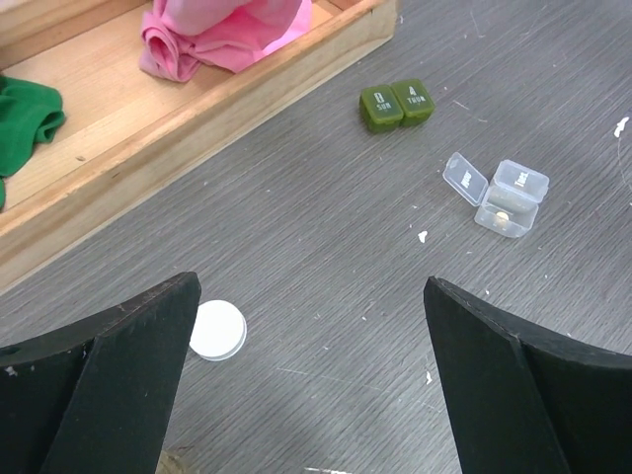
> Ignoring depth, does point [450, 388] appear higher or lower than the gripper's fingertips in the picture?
lower
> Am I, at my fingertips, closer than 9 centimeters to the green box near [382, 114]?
no
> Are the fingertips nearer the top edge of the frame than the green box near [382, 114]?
no
